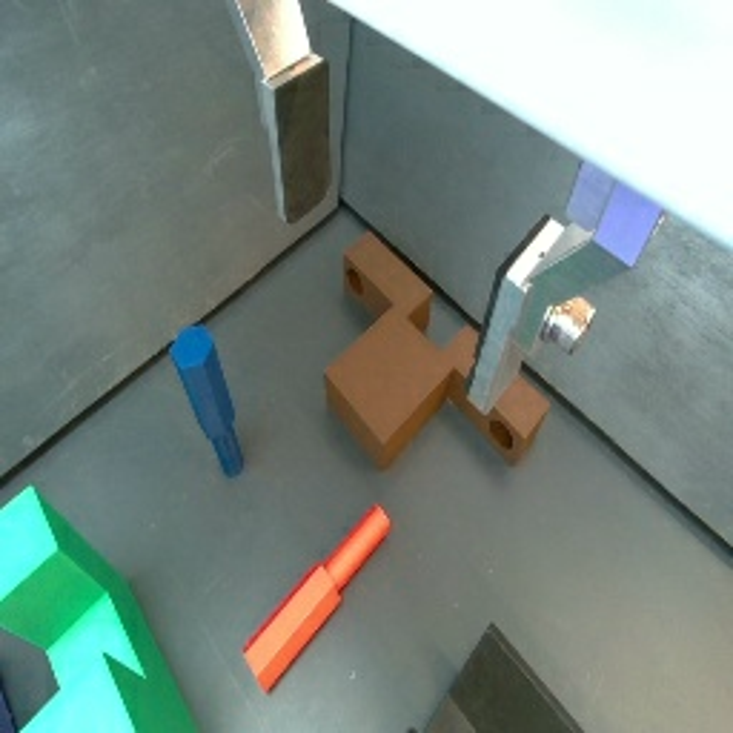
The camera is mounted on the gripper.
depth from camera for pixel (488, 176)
34.7 centimeters
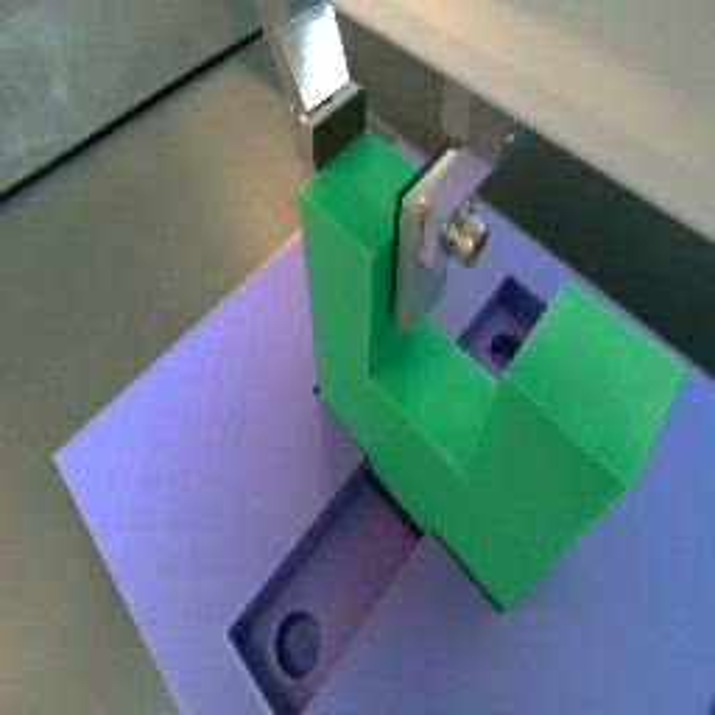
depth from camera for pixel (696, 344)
25.9 centimeters
